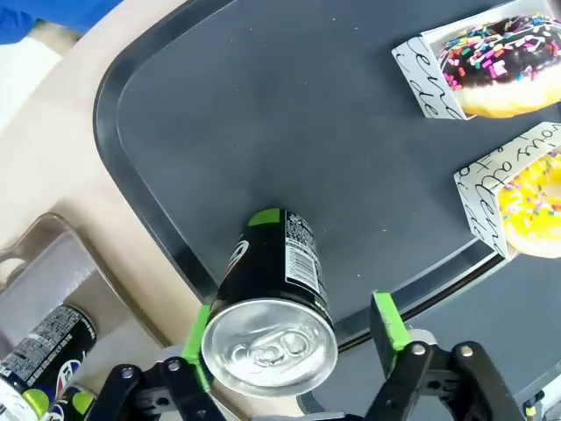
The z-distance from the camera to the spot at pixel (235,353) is 11.1 centimeters.
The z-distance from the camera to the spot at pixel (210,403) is 7.8 centimeters.
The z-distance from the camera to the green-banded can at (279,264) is 13.2 centimeters.
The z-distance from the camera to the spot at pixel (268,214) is 20.5 centimeters.
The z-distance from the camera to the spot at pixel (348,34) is 17.3 centimeters.
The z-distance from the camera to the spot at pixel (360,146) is 19.8 centimeters.
